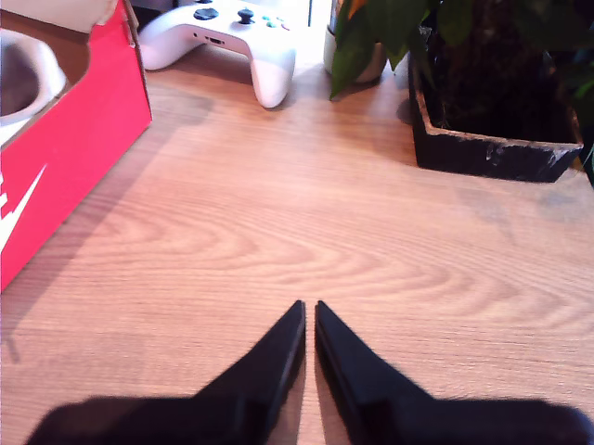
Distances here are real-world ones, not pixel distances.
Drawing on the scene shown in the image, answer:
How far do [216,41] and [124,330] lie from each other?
277 millimetres

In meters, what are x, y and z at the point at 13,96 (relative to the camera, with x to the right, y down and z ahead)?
(-0.188, -0.082, 0.275)

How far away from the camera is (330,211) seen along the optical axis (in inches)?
12.51

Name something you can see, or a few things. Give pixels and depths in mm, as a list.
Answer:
- shoebox (65, 158): 273 mm
- white shoes (23, 83): 274 mm
- black planter (492, 149): 324 mm
- white game controller (233, 42): 387 mm

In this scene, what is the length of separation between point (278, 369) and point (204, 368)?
0.166 m

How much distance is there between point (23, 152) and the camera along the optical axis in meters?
0.238

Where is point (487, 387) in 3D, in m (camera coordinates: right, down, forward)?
(0.105, 0.094, 0.241)

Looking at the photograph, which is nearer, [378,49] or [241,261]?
[241,261]

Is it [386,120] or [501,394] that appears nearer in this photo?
[501,394]

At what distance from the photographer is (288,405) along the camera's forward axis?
0.093 meters

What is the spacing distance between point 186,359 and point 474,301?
0.602ft

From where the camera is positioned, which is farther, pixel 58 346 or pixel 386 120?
pixel 386 120

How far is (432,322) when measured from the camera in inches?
10.42

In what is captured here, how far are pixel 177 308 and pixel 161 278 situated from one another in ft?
0.081

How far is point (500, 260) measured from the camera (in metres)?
0.299

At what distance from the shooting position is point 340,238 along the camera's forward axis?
0.989 ft

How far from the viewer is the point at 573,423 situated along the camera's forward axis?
0.175ft

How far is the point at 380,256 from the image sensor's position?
0.294m
